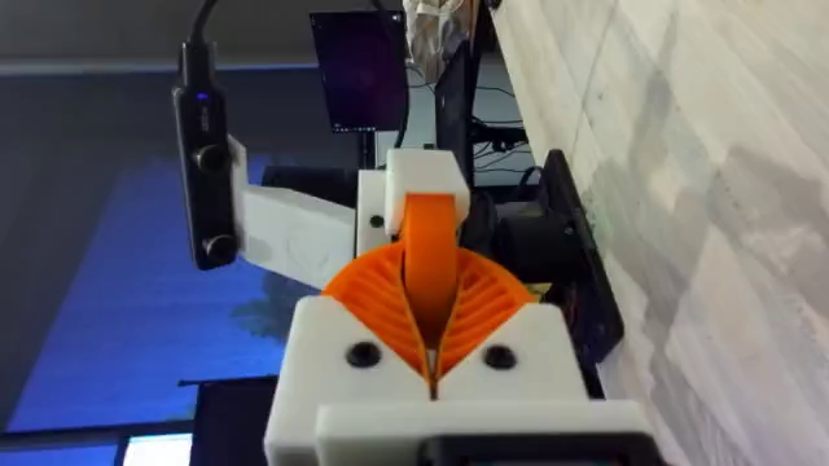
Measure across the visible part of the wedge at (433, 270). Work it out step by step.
Real span ≈ 2.0 cm
Opposite edges: (402, 272), (458, 269)
Span in pixels = √((458 - 402)² + (272 - 269)²) = 56 px
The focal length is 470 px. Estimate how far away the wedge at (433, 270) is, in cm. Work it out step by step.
Distance from the camera = focal length × real span / span in pixels = 470 × 2.0 / 56 = 16.8 cm
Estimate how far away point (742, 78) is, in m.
0.23
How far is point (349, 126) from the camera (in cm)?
215.1
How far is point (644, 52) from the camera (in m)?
0.32
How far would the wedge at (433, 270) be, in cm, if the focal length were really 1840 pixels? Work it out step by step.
Distance from the camera = focal length × real span / span in pixels = 1840 × 2.0 / 56 = 65.7 cm
